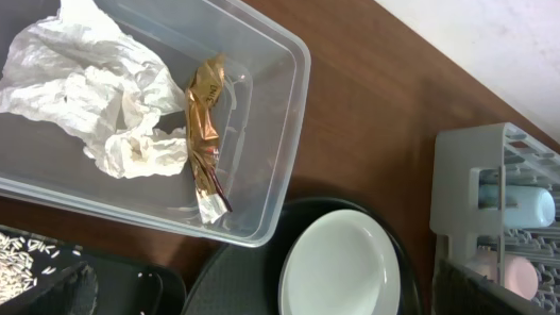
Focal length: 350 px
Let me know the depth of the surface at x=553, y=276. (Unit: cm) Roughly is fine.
It's 70 centimetres away.
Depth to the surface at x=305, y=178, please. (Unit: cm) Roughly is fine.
Depth: 43 centimetres.
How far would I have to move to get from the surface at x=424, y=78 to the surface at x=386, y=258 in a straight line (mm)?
Just about 316 millimetres.
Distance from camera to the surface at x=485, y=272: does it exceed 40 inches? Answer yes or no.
No.
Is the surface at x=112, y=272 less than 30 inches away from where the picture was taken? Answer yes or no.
Yes.
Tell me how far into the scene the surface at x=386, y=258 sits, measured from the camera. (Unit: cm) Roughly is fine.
About 46 centimetres from the camera.
